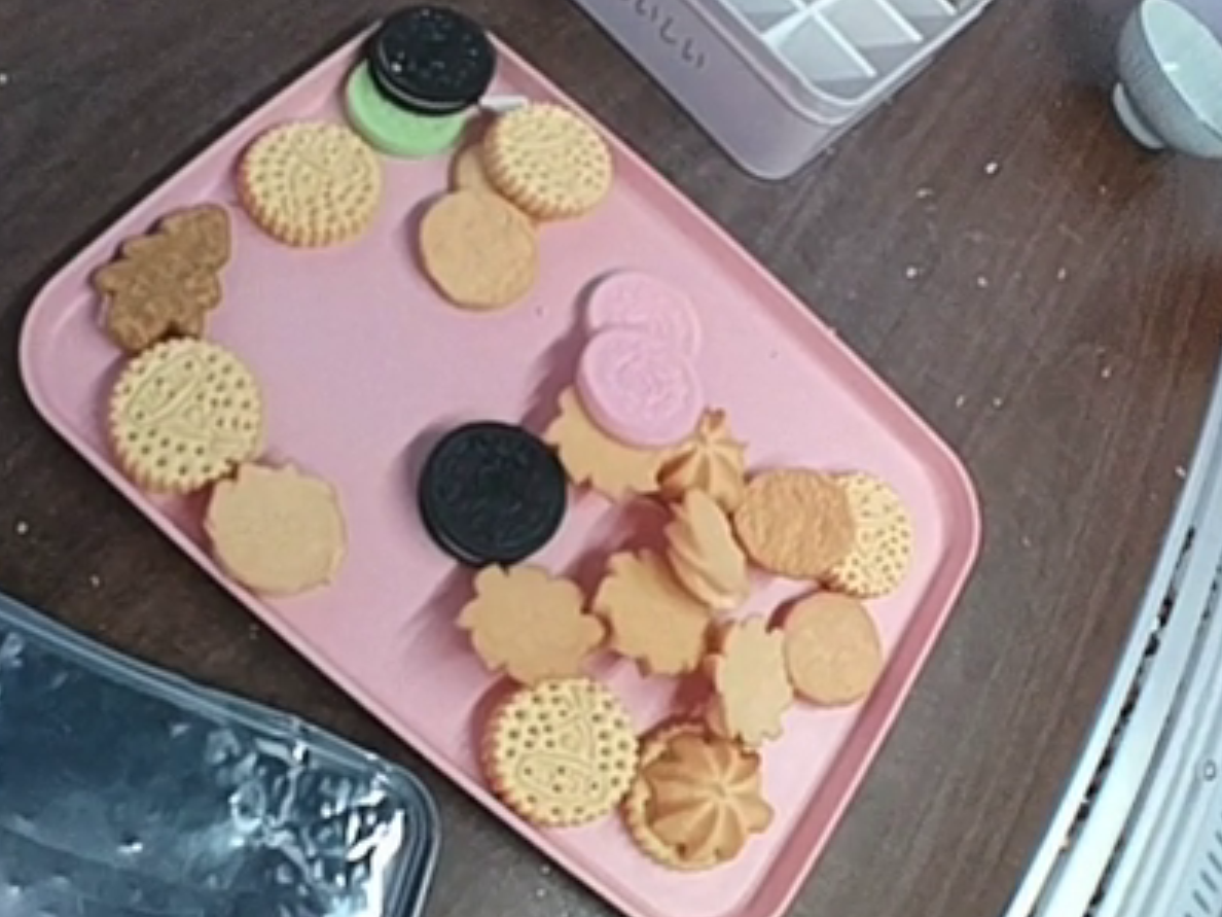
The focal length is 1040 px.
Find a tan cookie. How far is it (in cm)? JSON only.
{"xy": [526, 619], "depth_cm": 30.9}
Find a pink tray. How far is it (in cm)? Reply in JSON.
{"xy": [374, 365], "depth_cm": 33.1}
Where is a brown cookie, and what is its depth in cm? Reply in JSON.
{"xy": [162, 285], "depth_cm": 30.3}
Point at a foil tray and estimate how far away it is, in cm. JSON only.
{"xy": [10, 825], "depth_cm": 25.4}
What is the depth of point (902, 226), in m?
0.440
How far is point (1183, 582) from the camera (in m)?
0.445
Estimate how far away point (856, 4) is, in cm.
41.3
